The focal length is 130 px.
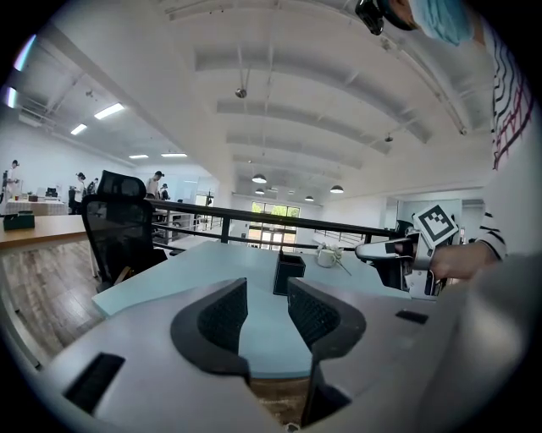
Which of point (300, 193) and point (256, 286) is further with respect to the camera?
point (300, 193)

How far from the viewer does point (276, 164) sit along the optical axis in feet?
18.34

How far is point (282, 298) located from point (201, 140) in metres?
3.85

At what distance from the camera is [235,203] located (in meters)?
6.63

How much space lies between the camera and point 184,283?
35.7 centimetres

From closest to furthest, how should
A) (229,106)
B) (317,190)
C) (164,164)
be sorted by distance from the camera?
(229,106)
(164,164)
(317,190)

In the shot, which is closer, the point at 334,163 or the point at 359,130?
the point at 359,130

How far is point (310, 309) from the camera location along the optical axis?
71 millimetres

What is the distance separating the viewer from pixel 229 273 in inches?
19.78

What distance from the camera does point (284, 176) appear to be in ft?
20.92

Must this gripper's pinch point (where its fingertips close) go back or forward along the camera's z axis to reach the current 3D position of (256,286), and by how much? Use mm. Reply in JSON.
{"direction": "forward", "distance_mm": 327}

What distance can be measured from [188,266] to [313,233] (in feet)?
22.81

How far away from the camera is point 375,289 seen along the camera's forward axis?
0.43m

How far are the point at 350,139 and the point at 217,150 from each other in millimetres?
4571

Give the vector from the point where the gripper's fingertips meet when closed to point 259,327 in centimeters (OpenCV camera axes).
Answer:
(-3.6, 21.4, 13.9)

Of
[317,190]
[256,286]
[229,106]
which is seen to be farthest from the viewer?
[317,190]

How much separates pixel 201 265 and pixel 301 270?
0.43 metres

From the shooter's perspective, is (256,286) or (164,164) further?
(164,164)

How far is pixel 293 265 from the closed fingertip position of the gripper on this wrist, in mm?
298

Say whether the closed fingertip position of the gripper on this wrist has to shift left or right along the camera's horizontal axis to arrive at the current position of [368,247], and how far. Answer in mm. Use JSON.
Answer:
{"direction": "right", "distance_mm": 183}

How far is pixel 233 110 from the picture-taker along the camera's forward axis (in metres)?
2.88

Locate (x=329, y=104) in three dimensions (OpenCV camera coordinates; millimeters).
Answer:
(1478, -2833, 2438)

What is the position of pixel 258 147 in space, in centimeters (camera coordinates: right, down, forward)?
(-48.8, -272.6, 467.0)

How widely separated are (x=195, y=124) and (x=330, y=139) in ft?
13.59

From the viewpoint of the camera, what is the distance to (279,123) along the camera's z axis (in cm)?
341.8

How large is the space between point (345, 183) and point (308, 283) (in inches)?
271.65

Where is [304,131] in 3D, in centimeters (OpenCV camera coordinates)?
(109.0, -279.2, 366.9)
